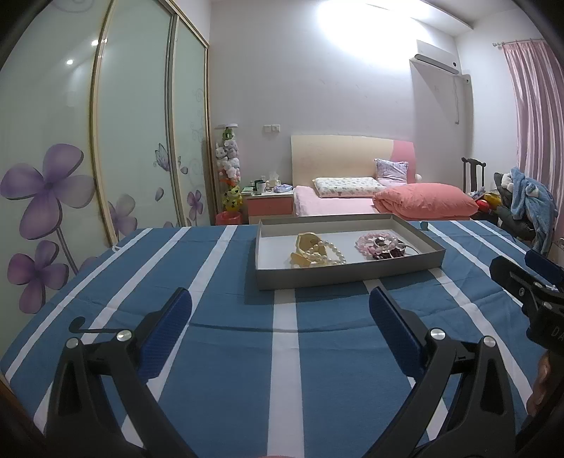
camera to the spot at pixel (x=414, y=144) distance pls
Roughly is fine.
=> 7 feet.
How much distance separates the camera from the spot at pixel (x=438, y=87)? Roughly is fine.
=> 6 feet.
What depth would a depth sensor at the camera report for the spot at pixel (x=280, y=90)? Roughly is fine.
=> 6 feet.
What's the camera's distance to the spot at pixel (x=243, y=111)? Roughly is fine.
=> 7 feet.
